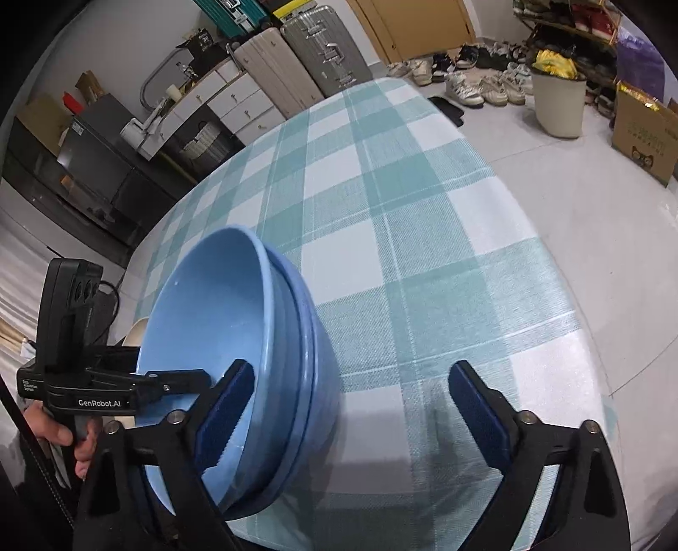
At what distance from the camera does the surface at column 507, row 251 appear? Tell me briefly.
The surface at column 507, row 251 sits about 16.4 cm away.
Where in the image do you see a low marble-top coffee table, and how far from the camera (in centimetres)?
I can't answer that: there isn't a low marble-top coffee table in the photo.
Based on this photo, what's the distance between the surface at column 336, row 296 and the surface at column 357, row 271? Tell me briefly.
About 2.7 cm.
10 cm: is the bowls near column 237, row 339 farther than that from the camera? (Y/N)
Y.
